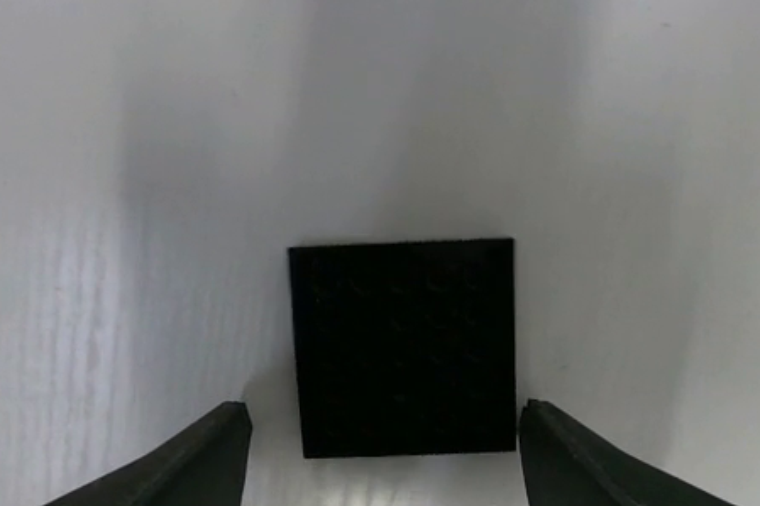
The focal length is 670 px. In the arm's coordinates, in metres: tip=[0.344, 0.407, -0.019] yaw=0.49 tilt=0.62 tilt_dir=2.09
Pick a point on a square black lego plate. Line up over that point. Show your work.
Square black lego plate: at (405, 327)
Going straight down, the gripper lands at: (380, 419)
Gap right in the picture ≈ 0.005 m
Gap up in the picture ≈ 0.022 m
Picture right, in the arm's axes = (cos(yaw), sin(yaw)) = (cos(0.49), sin(0.49)) = (0.882, 0.471)
Picture up, in the arm's axes = (-sin(yaw), cos(yaw)) = (-0.471, 0.882)
Move = gap right * picture right + gap up * picture up = 0.005 * (0.882, 0.471) + 0.022 * (-0.471, 0.882) = (-0.006, 0.022) m
Target = tip + move = (0.344, 0.407) + (-0.006, 0.022) = (0.338, 0.429) m
Distance to move = sqrt((-0.006)^2 + 0.022^2) = 0.023 m
Lined up to begin with (within 0.02 m)? 0.023 >= 0.02, so no
